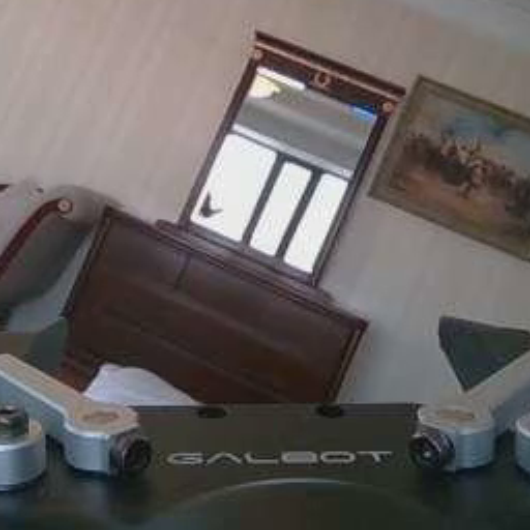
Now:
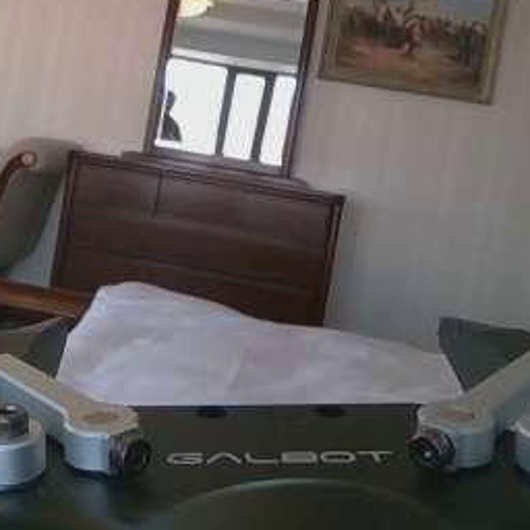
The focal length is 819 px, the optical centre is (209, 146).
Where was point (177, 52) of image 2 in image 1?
[234, 129]
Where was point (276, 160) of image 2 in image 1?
[306, 265]
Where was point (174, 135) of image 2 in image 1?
[212, 215]
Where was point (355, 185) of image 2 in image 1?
[380, 312]
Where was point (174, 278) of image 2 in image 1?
[177, 360]
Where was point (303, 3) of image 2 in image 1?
[371, 117]
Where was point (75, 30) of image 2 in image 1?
[142, 88]
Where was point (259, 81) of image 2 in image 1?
[305, 175]
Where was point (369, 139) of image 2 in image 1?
[405, 269]
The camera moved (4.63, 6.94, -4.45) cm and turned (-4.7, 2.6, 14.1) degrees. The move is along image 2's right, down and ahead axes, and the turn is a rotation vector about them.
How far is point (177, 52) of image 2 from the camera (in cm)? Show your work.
Same point in image 1: (234, 129)
Lens distortion: small
Without the rotation = (234, 129) rotated by (4.7, -2.6, -14.1) degrees = (184, 61)
Parallax in y = 61 - 52 = 9 px, too small to triangulate
Depth by eye ~ 384.2 cm
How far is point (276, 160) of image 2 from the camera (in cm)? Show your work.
Same point in image 1: (306, 265)
Lens distortion: small
Without the rotation = (306, 265) rotated by (4.7, -2.6, -14.1) degrees = (286, 175)
Parallax in y = 175 - 160 = 15 px
Pixels from centre = 175 - 146 = 29 px
Depth = (focal length * move down - pixels from centre * move ahead) / parallax = (819 * 6.94 - 29 * (-4.45)) / 15 = (5683.86 - (-129.05)) / 15 = 5812.91 / 15 = 387.5 cm
